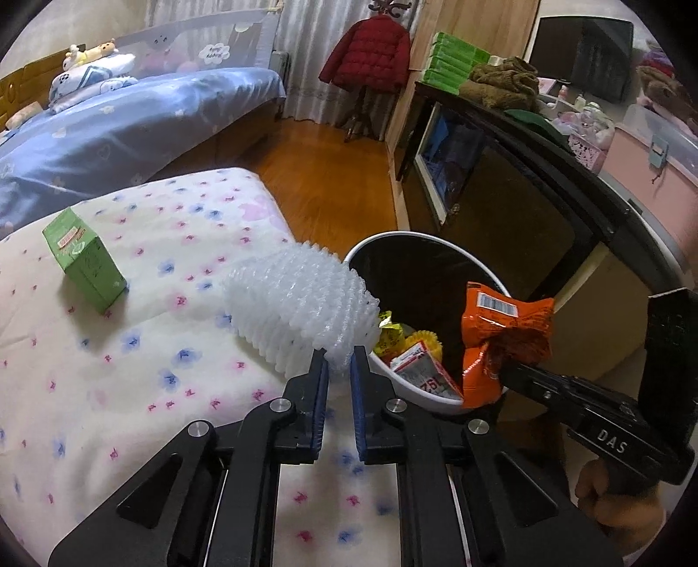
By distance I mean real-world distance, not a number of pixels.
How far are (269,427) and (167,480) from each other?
1.37 inches

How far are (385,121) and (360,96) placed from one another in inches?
13.06

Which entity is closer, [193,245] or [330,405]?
[330,405]

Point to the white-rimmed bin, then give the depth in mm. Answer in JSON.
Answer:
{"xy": [441, 404], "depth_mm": 165}

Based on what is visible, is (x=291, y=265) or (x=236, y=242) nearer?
(x=291, y=265)

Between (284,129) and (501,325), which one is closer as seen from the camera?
(501,325)

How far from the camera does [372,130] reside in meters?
2.023

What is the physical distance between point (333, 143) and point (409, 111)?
69.2 cm

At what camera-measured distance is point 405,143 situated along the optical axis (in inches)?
43.80

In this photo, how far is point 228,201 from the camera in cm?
23.4

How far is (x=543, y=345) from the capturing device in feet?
0.419

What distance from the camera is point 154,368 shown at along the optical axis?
12.3 centimetres

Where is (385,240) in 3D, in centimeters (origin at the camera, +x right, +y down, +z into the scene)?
(5.2, -4.9, 28.1)

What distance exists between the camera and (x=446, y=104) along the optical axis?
0.698m

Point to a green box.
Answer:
[83,262]

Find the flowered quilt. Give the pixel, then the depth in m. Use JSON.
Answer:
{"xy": [144, 384], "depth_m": 0.114}

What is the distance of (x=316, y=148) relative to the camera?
165.8 centimetres

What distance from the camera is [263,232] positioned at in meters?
0.212

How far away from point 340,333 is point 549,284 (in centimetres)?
31.4

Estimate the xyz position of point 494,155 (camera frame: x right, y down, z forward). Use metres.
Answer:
(0.302, -0.250, 0.407)
